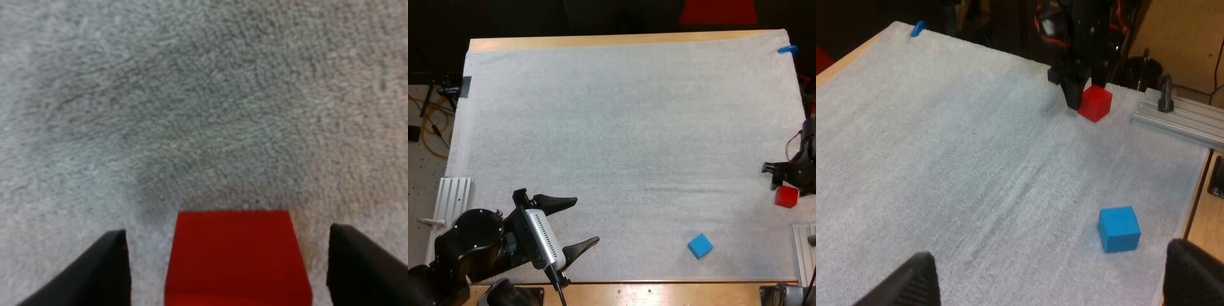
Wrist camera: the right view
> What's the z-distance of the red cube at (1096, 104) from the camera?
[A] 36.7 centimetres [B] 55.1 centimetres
[B]
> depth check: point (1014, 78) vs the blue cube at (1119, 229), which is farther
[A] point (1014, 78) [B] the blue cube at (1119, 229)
[A]
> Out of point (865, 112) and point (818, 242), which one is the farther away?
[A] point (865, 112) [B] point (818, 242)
[A]
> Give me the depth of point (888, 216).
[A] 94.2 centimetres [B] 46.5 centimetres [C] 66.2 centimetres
[B]
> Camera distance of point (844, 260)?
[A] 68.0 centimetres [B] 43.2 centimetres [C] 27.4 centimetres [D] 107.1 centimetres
[B]
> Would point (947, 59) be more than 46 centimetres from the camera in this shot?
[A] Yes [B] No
[A]
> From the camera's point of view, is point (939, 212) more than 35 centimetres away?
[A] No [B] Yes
[B]
